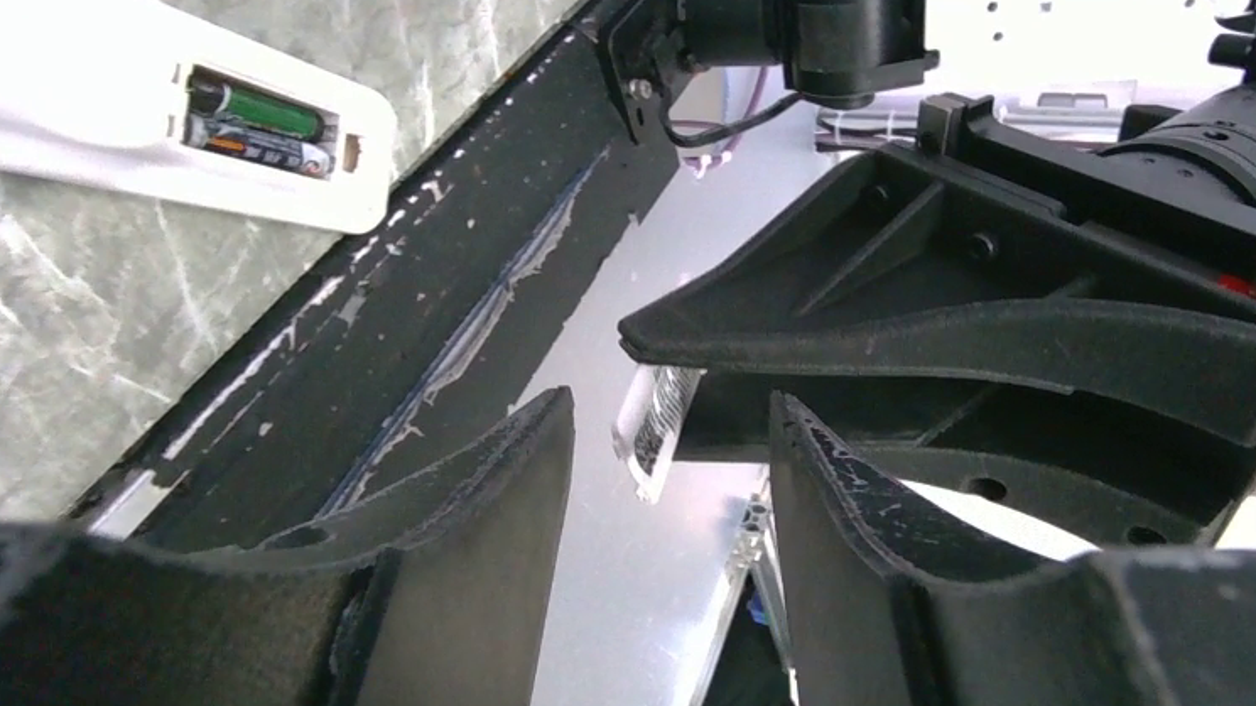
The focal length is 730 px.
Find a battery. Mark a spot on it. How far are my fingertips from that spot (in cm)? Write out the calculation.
Where the fingertips would meet: pixel (668, 406), depth ≈ 14.9 cm
Battery: pixel (220, 137), depth ≈ 19.5 cm
Ahead = object depth − fingertip depth = 19.5 − 14.9 = 4.6 cm
Right of the fingertips ≈ -12.3 cm
Down from the fingertips ≈ -6.7 cm
Total distance = √(ahead² + right² + down²) = √(4.6² + (-12.3)² + (-6.7)²) = 14.7 cm
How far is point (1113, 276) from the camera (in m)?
0.140
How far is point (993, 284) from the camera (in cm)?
15.8
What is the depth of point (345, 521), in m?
0.082
